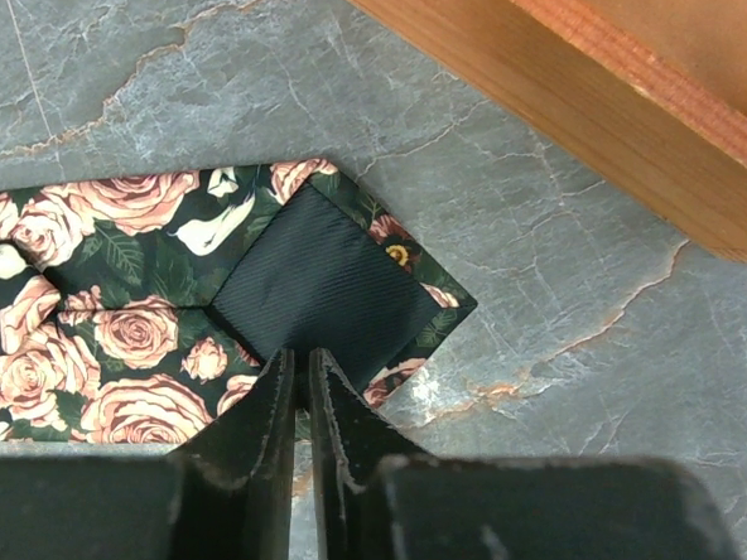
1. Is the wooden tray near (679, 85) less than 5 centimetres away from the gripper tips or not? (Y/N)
N
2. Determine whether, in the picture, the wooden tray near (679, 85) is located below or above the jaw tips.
above
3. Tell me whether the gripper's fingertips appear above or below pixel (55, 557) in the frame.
above
